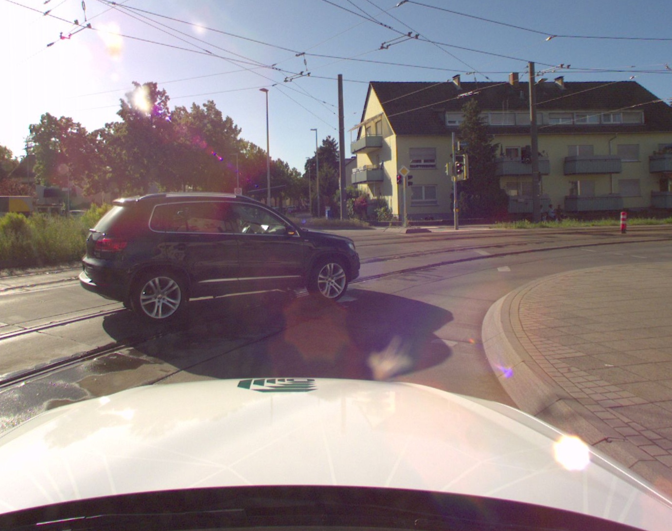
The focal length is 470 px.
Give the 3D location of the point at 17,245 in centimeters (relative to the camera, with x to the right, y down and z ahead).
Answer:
(-812, -43, 1102)

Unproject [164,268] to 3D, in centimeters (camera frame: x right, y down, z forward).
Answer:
(-223, 5, 588)

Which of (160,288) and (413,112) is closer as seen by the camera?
(160,288)

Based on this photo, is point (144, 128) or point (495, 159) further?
point (144, 128)

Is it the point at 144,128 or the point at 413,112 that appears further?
the point at 144,128

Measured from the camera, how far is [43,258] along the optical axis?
11.2m

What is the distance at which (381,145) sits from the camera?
38.4 m

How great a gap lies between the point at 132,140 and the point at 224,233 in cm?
3769

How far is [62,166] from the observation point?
42085mm

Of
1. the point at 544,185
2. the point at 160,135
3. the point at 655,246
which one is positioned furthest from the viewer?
the point at 160,135

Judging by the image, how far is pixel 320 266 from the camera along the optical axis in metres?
7.23

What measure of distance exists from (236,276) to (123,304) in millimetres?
1531

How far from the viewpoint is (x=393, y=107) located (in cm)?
3746

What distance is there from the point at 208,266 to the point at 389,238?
12.8 metres

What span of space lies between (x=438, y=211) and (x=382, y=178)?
5.22m

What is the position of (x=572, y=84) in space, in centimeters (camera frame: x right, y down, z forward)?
(2068, -1602, 4352)

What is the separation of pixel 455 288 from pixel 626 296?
246 cm

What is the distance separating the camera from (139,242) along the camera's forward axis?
5660mm

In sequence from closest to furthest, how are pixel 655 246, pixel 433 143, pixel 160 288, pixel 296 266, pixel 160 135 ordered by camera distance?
pixel 160 288 → pixel 296 266 → pixel 655 246 → pixel 433 143 → pixel 160 135

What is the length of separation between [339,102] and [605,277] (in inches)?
984

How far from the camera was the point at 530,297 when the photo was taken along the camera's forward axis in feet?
23.0

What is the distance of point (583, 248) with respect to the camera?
14.5m

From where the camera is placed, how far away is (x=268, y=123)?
2892 centimetres
